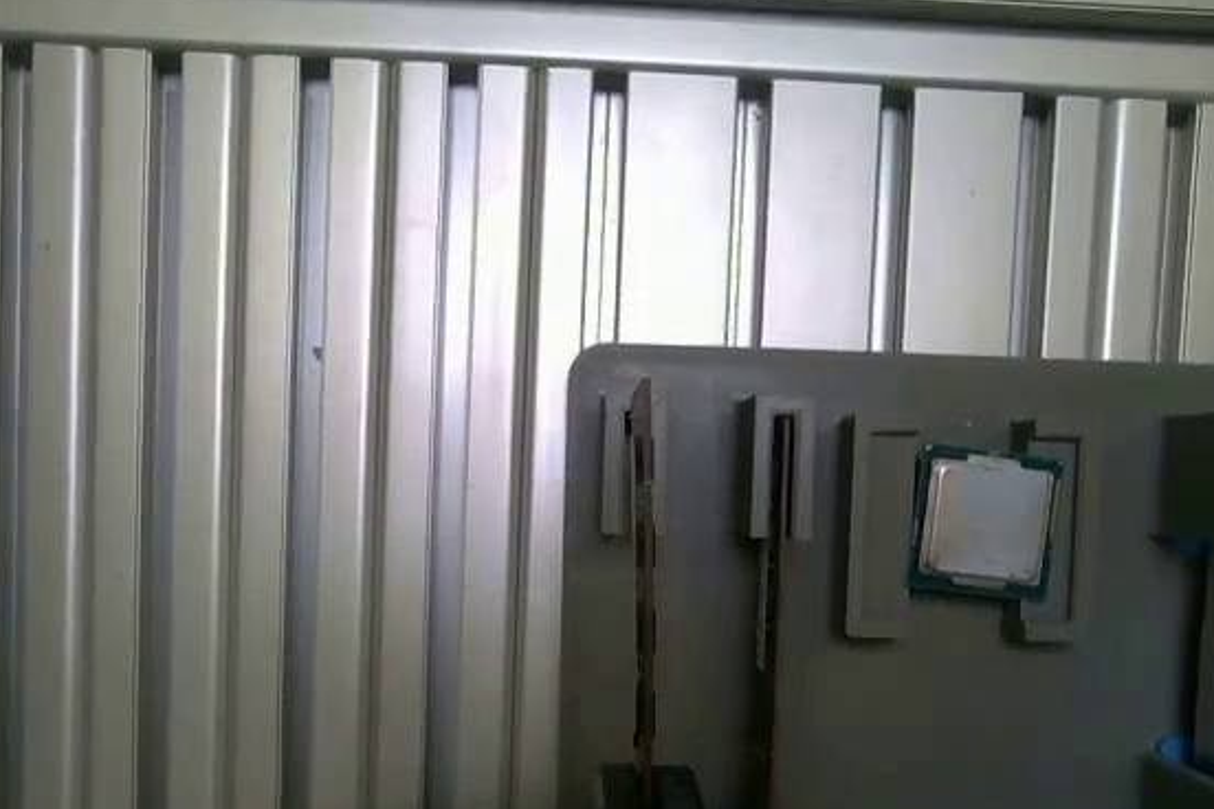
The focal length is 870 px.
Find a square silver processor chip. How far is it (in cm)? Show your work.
Location: (988, 508)
Edges: (979, 583), (994, 459)
Apparent size = √((994 − 979)² + (583 − 459)²) = 125 px
True size ≈ 3.2 cm
Depth = focal length × true size ÷ apparent size = 870 × 3.2 ÷ 125 = 22.3 cm
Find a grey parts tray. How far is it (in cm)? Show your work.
Location: (964, 735)
Edges: (563, 606), (1192, 628)
Apparent size = √((1192 − 563)² + (628 − 606)²) = 629 px
True size ≈ 17.2 cm
Depth = focal length × true size ÷ apparent size = 870 × 17.2 ÷ 629 = 23.8 cm
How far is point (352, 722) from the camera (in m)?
0.24
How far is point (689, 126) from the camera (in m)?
0.23
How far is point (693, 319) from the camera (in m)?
0.23
